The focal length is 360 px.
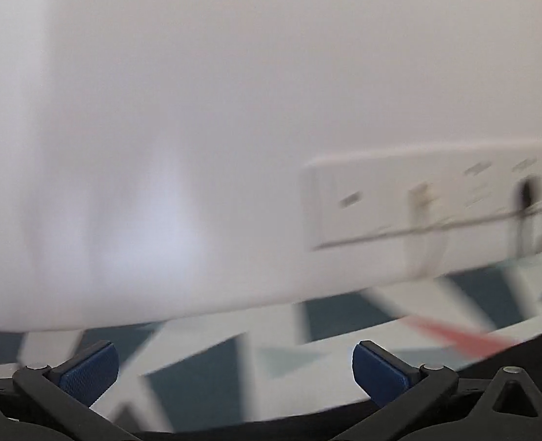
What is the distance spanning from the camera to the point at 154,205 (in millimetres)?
384

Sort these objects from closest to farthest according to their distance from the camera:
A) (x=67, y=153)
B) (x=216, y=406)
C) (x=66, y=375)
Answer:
(x=66, y=375) → (x=216, y=406) → (x=67, y=153)

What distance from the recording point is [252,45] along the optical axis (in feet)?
1.12

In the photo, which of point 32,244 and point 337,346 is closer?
point 337,346

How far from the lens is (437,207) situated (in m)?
0.41

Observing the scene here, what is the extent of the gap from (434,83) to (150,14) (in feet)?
1.05

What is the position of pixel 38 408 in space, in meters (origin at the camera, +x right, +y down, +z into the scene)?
(-0.051, 0.041, 0.060)

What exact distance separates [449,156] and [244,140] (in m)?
0.24

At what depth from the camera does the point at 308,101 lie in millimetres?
364

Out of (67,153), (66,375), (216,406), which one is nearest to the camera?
(66,375)

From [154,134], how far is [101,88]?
0.08m

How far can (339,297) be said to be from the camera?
1.261ft

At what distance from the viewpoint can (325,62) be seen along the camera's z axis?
353 mm

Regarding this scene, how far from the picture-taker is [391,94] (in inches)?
14.46

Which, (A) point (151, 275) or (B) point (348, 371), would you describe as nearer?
(B) point (348, 371)

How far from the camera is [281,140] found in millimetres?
374

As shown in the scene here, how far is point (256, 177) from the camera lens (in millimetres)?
384

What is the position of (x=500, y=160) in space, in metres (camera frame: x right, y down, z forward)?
(0.297, -0.083, 0.396)

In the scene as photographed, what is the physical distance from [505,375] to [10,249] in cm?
50.7

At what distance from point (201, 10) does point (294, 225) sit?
0.835 feet

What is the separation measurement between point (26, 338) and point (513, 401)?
48.6 cm

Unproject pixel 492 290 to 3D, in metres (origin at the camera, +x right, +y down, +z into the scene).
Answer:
(0.250, 0.071, 0.345)

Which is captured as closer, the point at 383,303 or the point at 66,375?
the point at 66,375
